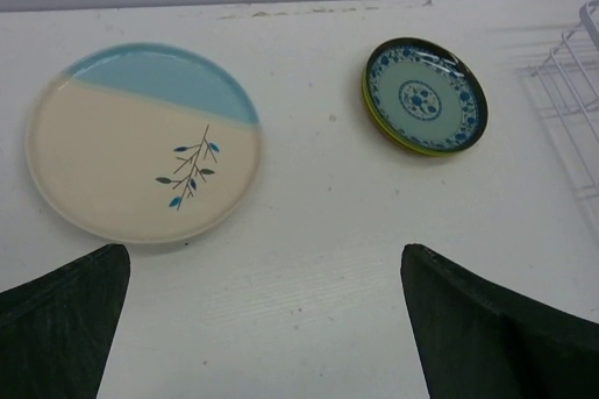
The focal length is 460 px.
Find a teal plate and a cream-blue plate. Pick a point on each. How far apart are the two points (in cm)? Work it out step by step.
Teal plate: pixel (425, 98), depth ~ 50.9 cm
Cream-blue plate: pixel (144, 140), depth ~ 43.1 cm
Gap across the image ~ 29.7 cm
Depth gap = 50.9 - 43.1 = 7.8 cm
Distance = sqrt(gap across the image**2 + depth gap**2) = sqrt(29.7**2 + 7.8**2) = 30.7 cm
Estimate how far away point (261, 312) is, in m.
0.402
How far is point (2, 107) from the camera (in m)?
0.413
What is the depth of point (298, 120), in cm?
48.0
